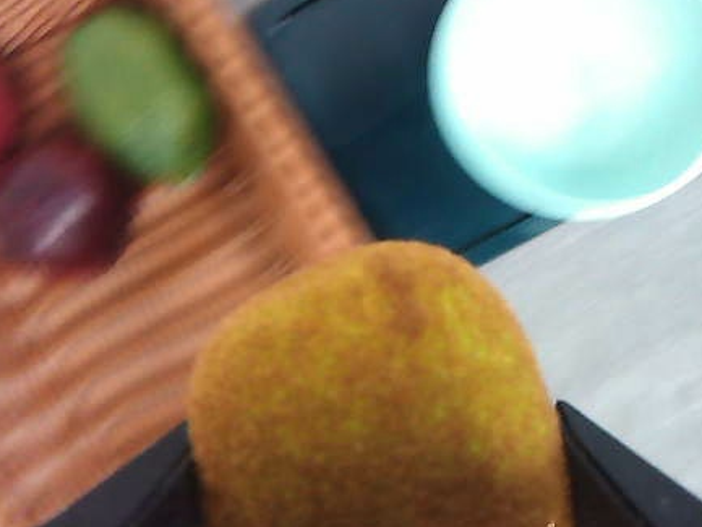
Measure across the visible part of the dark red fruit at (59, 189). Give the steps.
Physical size: about 5.5 cm
Edge pixels: (49, 263), (67, 134)
Size in the image = sqrt((67 - 49)^2 + (263 - 134)^2) = 130 px
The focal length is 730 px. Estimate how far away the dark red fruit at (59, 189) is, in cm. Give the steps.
Depth = focal length * physical size / size in the image = 730 * 5.5 / 130 = 30.9 cm
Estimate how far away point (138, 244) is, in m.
0.36
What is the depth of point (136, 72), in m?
0.30
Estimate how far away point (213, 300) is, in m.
0.36
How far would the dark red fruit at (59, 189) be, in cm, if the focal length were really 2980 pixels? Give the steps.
Depth = focal length * physical size / size in the image = 2980 * 5.5 / 130 = 126.1 cm
